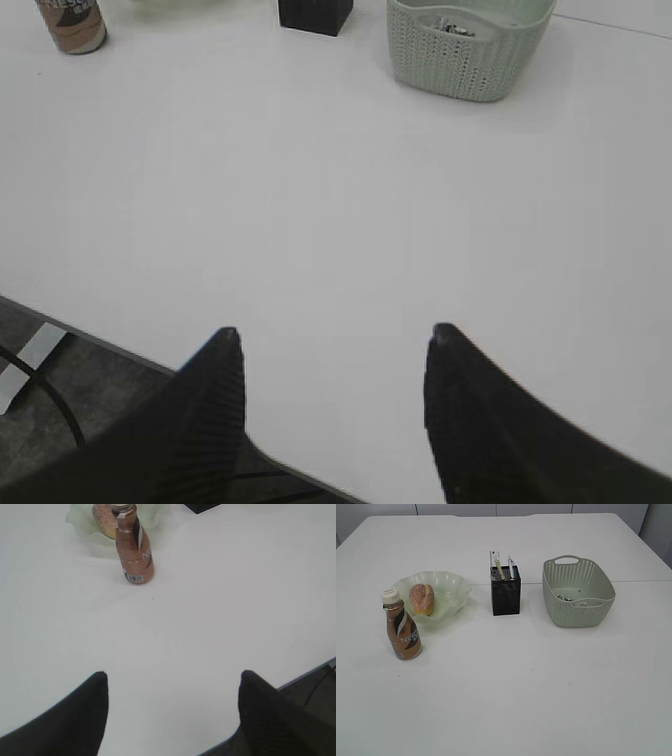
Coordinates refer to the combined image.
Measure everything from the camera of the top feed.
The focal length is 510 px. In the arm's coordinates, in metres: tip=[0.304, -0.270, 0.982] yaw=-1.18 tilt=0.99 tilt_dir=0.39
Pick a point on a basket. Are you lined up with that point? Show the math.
Basket: pixel (462, 59)
Going straight down, the gripper lands at: (327, 475)
Gap right in the picture ≈ 0.131 m
Gap up in the picture ≈ 0.350 m
Picture right, in the arm's axes = (cos(yaw), sin(yaw)) = (cos(-1.18), sin(-1.18)) = (0.381, -0.925)
Picture up, in the arm's axes = (-sin(yaw), cos(yaw)) = (0.925, 0.381)
Move = gap right * picture right + gap up * picture up = 0.131 * (0.381, -0.925) + 0.350 * (0.925, 0.381) = (0.374, 0.012) m
Target = tip + move = (0.304, -0.270) + (0.374, 0.012) = (0.678, -0.258) m
Length of the move = sqrt(0.374^2 + 0.012^2) = 0.374 m
Lined up (within 0.02 m)? 0.374 >= 0.02, so no
